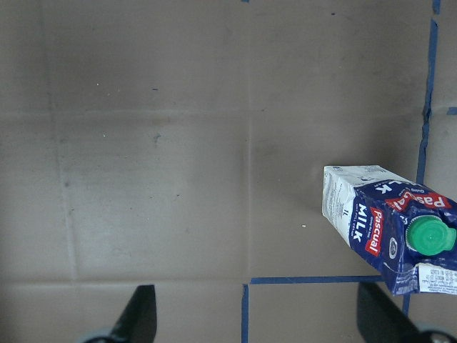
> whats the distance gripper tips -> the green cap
17.9 cm
